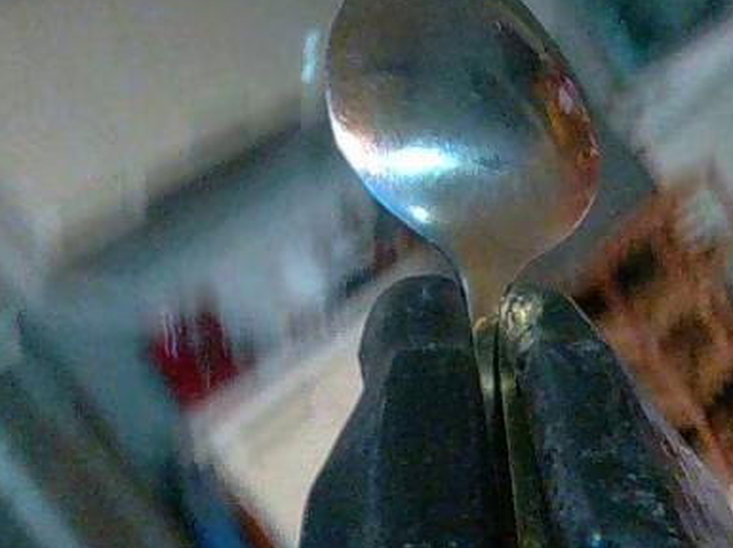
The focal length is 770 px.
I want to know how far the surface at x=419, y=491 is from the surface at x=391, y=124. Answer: ~0.062 m.
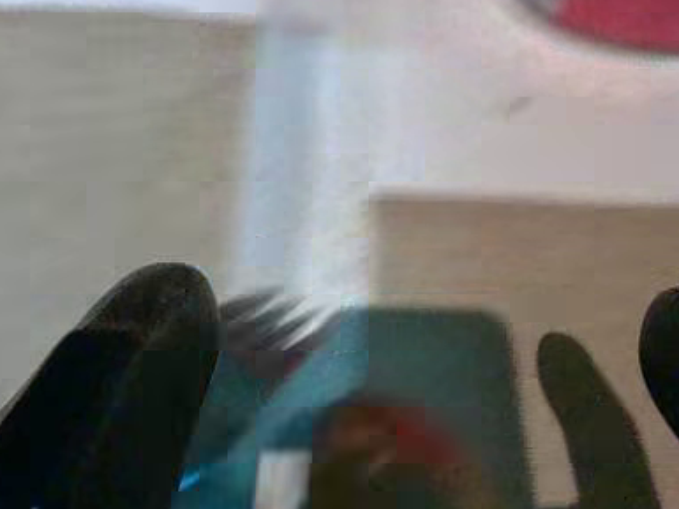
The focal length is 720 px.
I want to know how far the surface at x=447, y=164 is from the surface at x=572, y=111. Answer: ~0.053 m.
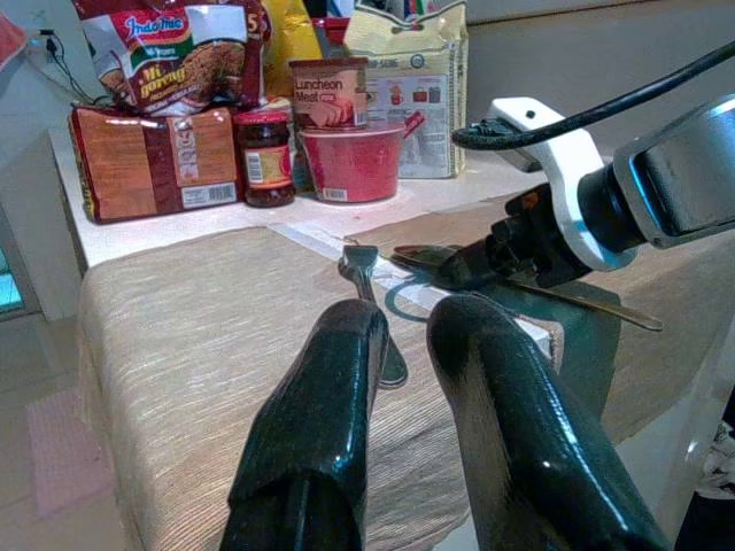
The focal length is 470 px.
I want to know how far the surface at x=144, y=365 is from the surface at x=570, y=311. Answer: ~0.252 m.
